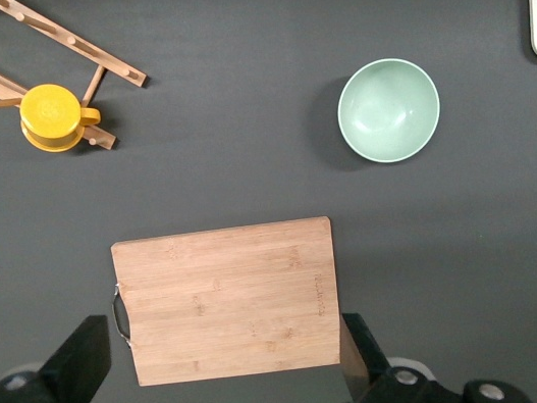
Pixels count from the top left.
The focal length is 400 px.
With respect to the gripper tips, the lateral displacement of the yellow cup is 8.8 inches to the left.
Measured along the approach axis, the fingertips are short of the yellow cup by 12.4 inches.
